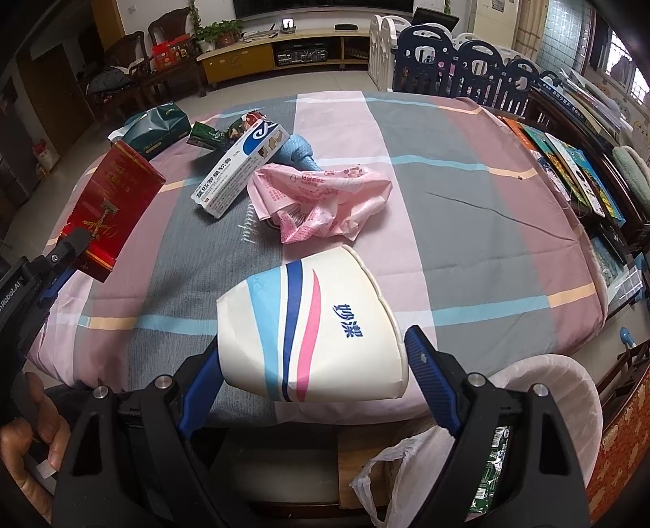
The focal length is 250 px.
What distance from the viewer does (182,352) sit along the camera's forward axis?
187 mm

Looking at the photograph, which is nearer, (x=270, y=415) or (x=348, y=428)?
(x=270, y=415)

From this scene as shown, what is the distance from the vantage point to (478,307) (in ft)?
0.64

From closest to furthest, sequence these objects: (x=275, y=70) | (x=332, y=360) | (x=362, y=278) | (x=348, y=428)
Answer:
(x=332, y=360), (x=362, y=278), (x=348, y=428), (x=275, y=70)

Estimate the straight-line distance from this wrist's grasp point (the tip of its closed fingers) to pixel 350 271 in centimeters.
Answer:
3.5

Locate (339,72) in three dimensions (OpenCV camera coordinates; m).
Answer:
(0.152, -1.665, 1.703)

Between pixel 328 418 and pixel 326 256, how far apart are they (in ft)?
0.41

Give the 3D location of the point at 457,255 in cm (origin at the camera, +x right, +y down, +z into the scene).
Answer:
(13.4, -0.8, 22.2)

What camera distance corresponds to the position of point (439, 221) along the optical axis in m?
0.24

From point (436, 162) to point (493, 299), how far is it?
0.20 metres

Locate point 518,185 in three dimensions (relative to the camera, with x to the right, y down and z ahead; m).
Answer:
(0.289, -0.115, 0.271)

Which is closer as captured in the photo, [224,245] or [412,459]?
[412,459]

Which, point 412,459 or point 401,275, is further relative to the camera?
point 401,275

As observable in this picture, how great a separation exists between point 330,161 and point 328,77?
1933 mm

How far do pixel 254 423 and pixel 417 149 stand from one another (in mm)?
373

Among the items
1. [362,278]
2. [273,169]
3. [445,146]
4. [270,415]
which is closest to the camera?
[362,278]

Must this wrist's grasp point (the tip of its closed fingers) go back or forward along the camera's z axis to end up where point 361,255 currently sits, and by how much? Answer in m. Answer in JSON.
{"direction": "forward", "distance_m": 0.098}

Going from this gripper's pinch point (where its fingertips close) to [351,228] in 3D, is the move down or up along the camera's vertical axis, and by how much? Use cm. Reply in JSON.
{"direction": "up", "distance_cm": 6.8}

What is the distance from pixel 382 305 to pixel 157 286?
228 mm

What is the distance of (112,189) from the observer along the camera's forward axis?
0.404 feet

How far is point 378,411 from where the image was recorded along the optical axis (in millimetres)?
164

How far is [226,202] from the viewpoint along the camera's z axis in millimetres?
260

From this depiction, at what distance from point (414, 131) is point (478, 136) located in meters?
0.13

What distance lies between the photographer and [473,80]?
1017mm

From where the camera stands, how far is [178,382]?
73 mm

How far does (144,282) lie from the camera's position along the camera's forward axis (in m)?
0.23

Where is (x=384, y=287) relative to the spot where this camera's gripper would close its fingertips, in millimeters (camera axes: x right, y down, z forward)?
(53, -16, 81)
